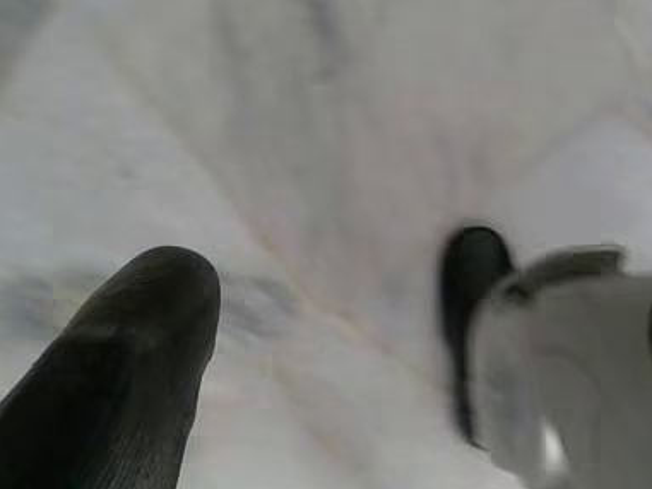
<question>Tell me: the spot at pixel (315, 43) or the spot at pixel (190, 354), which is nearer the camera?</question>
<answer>spot at pixel (190, 354)</answer>
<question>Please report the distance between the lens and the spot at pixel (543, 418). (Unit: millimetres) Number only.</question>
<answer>201</answer>
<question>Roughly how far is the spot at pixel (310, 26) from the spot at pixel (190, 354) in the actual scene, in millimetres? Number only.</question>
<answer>563</answer>
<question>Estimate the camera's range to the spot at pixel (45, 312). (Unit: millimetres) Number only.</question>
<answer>644</answer>
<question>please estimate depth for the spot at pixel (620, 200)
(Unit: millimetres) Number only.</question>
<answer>603</answer>
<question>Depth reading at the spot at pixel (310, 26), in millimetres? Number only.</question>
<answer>617</answer>
